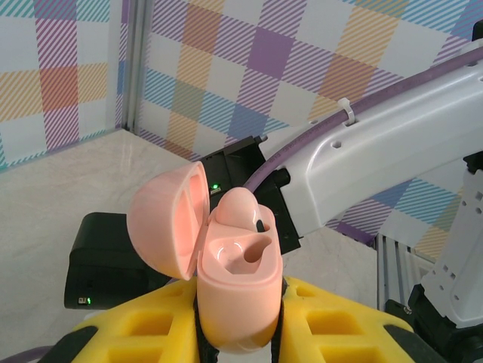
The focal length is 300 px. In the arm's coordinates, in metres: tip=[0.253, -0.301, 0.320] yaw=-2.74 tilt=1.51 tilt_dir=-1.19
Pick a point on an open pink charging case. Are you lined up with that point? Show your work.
Open pink charging case: at (237, 265)
Where the gripper would land if lowered vertically: (239, 294)
Offset right in the image ≈ -0.005 m
Offset up in the image ≈ -0.007 m, after correcting for the viewing angle (in raw pixels, the point is above the landing spot)
Image right, in the arm's axes = (cos(yaw), sin(yaw)) = (cos(-2.74), sin(-2.74)) = (-0.920, -0.391)
Image up, in the arm's axes = (-sin(yaw), cos(yaw)) = (0.391, -0.920)
Move = offset right × image right + offset up × image up = -0.005 × (-0.920, -0.391) + (-0.007) × (0.391, -0.920) = (0.002, 0.008) m
New position = tip + move = (0.253, -0.301) + (0.002, 0.008) = (0.255, -0.293) m
Length of the move = √(0.002² + 0.008²) = 0.008 m
Lined up (within 0.02 m)? 0.008 < 0.02, so yes
